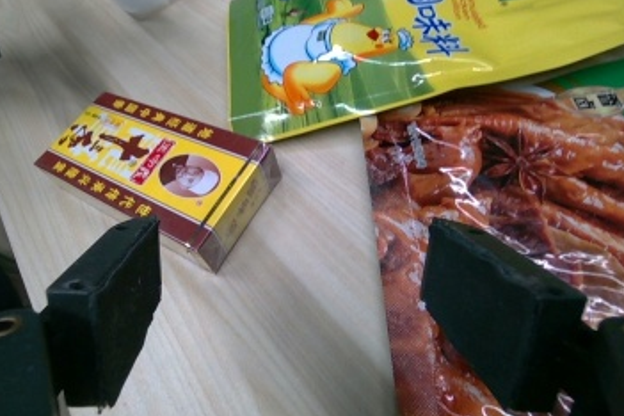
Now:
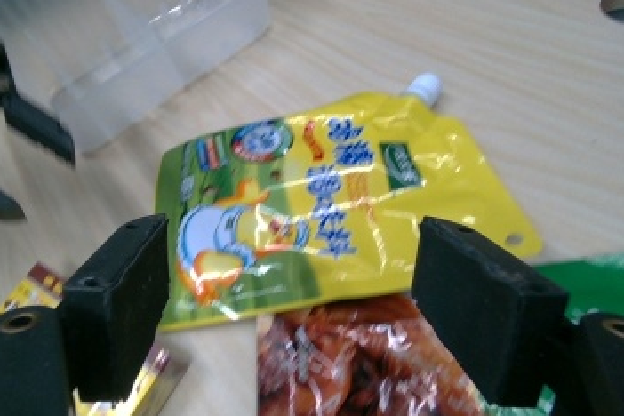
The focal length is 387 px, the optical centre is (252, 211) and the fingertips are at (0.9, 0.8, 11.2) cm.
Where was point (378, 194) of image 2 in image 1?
[485, 3]
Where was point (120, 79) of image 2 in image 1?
out of view
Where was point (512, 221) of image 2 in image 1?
out of view
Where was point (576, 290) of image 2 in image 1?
out of view
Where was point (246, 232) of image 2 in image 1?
[341, 41]
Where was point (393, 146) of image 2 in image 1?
out of view
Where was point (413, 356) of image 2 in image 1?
[553, 130]
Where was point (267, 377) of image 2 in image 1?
[379, 170]
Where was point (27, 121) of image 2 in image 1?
out of view
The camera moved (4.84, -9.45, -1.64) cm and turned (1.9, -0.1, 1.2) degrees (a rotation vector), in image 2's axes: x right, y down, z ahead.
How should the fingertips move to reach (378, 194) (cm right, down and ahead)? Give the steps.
In image 1: (485, 3)
Lens distortion: small
Without the rotation = (485, 3) rotated by (-1.9, 0.1, -1.2) degrees = (478, 14)
Disparity in y = 14 - 194 = -180 px
Pixels from centre = 14 - 211 = -197 px
Depth = (focal length * move down - pixels from centre * move ahead) / disparity = (387 * (-9.45) - (-197) * (-1.64)) / (-180) = (-3657.15 - 323.08) / (-180) = -3980.23 / (-180) = 22.1 cm
Right of the camera = (x - centre x) * depth / focal length = (378 - 252) * 22.1 / 387 = 7.2 cm
Down from the camera = (y - centre y) * depth / focal length = (194 - 211) * 22.1 / 387 = -1.0 cm
Offset = (right, down, depth) - fingertips = (7.2, -1.0, 22.1) - (0.9, 0.8, 11.2) = (6.3, -1.8, 10.9) cm
Between the fingers? no
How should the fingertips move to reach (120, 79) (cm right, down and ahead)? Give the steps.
In image 1: out of view, so can't triangulate
Depth by eye ≈ 29.1 cm
Right of the camera ≈ -10.1 cm
Down from the camera ≈ -10.0 cm
Offset = (right, down, depth) - fingertips = (-10.1, -10.0, 29.1) - (0.9, 0.8, 11.2) = (-11.0, -10.8, 17.9) cm
Between the fingers? no
